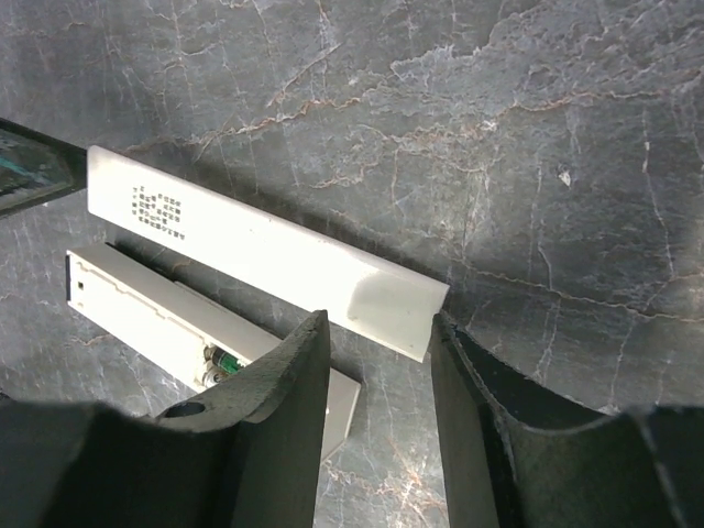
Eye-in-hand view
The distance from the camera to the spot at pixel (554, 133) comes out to 12.3 centimetres.
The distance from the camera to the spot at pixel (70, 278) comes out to 22.8 centimetres.
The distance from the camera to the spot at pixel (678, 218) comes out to 11.1 centimetres.
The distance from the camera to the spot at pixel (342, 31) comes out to 15.0 centimetres.
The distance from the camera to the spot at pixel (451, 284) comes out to 14.9 centimetres.
